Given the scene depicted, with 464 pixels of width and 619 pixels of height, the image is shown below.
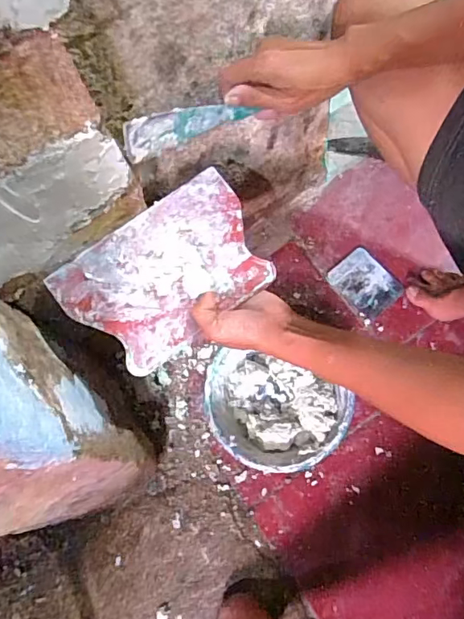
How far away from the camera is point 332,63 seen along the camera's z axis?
1.494 feet

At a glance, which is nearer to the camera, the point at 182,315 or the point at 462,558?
the point at 182,315

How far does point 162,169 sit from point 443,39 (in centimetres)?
31.8

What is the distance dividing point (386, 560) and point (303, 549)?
0.362 feet

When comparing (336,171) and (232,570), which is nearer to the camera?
(232,570)

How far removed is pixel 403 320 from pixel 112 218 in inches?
17.52

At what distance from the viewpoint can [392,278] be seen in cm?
75.5

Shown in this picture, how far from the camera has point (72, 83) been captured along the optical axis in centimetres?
37.7

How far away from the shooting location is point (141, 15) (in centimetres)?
42.3

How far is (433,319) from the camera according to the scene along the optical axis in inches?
28.14

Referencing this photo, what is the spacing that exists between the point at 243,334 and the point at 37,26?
0.917ft

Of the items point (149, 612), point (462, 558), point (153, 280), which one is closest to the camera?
point (153, 280)

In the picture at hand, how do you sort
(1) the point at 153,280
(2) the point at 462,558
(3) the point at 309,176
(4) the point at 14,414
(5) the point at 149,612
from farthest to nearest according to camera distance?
(3) the point at 309,176 → (5) the point at 149,612 → (2) the point at 462,558 → (1) the point at 153,280 → (4) the point at 14,414

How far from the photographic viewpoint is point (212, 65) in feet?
1.649

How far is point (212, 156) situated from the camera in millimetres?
618

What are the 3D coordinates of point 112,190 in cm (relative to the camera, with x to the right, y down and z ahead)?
(-10.8, -11.1, 48.9)

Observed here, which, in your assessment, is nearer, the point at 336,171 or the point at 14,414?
the point at 14,414

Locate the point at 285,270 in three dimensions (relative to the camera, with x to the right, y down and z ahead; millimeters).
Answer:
(90, -60, 785)

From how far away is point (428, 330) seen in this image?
2.362 ft

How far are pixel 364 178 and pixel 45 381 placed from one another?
23.94 inches

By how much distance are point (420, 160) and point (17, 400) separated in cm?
45.0

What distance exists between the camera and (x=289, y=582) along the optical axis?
25.12 inches

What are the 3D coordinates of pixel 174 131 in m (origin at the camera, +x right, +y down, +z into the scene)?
(-0.049, -0.164, 0.477)
